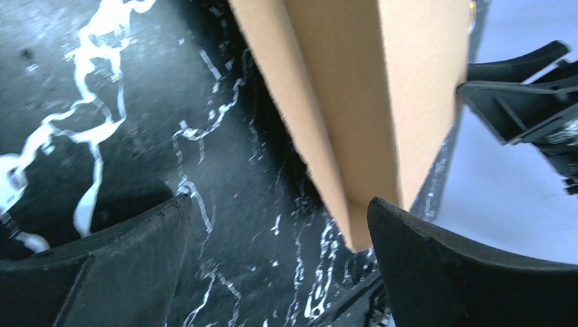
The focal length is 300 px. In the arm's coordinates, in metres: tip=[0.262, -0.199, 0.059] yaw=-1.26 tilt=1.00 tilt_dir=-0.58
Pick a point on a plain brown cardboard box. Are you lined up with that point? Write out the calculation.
Plain brown cardboard box: pixel (360, 59)
Spot straight below the gripper: (222, 181)
Gap right in the picture ~ 0.066 m
Gap up in the picture ~ 0.070 m
Picture right, in the arm's axes = (cos(yaw), sin(yaw)) = (cos(-1.26), sin(-1.26)) = (0.306, -0.952)
Picture up, in the arm's axes = (-sin(yaw), cos(yaw)) = (0.952, 0.306)
Move = gap right * picture right + gap up * picture up = 0.066 * (0.306, -0.952) + 0.070 * (0.952, 0.306) = (0.087, -0.041) m
Target = tip + move = (0.262, -0.199) + (0.087, -0.041) = (0.349, -0.240) m
Length of the move = sqrt(0.087**2 + (-0.041)**2) = 0.096 m
Lined up (within 0.02 m)? 0.096 >= 0.02, so no
